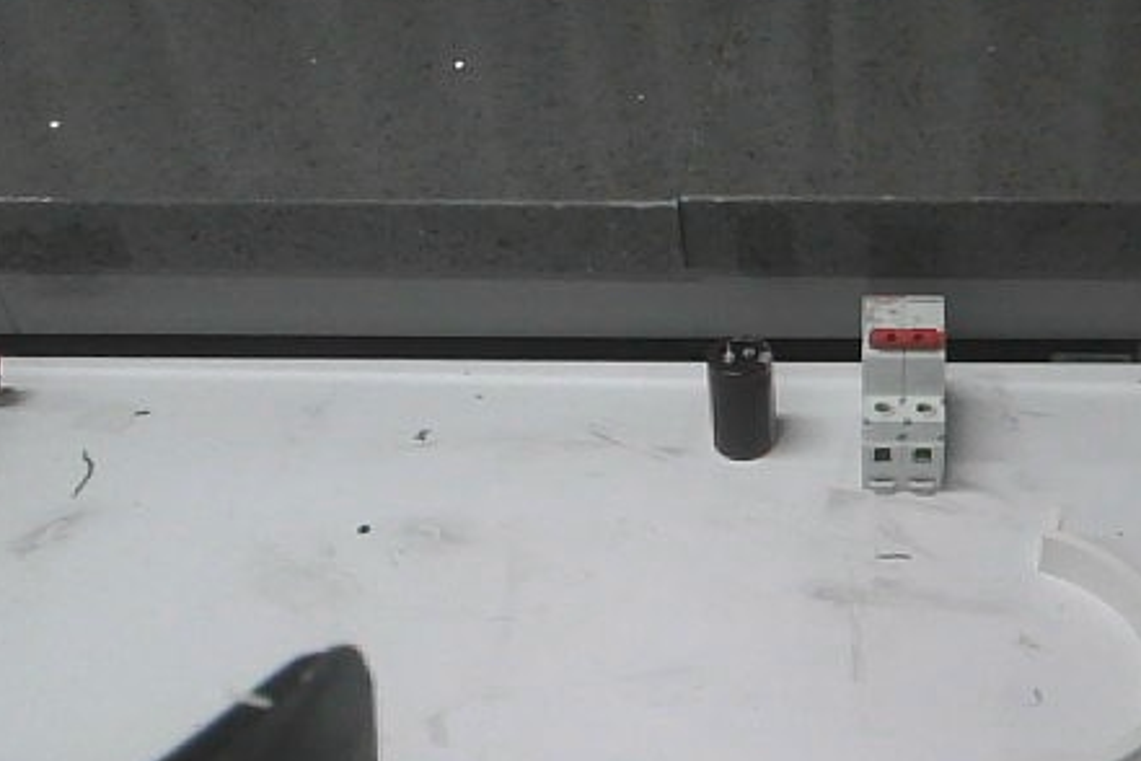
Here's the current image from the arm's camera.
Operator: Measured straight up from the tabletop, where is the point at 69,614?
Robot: approx. 0.0 in
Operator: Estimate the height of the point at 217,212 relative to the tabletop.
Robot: approx. 3.5 in
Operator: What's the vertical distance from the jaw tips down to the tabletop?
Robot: approx. 11.5 in
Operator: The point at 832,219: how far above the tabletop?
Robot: approx. 3.4 in
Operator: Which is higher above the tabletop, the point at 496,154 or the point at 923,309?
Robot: the point at 496,154
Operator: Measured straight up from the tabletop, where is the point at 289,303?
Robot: approx. 1.2 in
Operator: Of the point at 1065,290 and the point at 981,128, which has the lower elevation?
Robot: the point at 1065,290
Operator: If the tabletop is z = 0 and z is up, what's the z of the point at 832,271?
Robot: approx. 2.2 in
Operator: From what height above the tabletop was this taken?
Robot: approx. 15.3 in
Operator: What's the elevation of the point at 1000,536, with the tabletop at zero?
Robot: approx. 0.0 in
